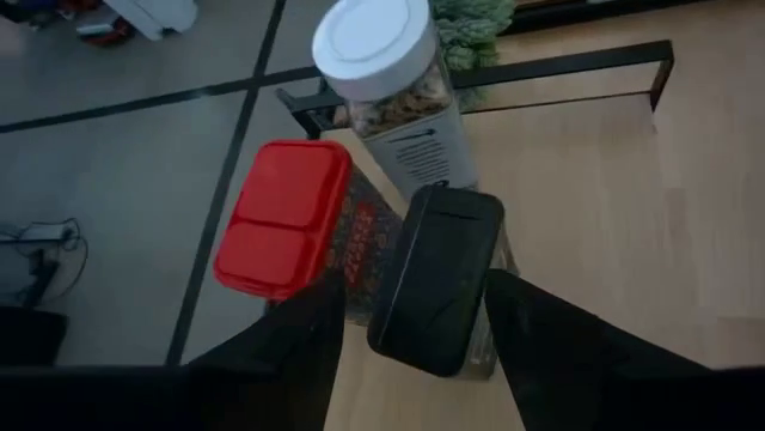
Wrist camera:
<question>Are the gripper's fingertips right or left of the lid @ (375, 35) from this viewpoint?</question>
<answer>right</answer>
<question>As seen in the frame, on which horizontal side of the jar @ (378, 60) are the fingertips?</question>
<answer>right</answer>
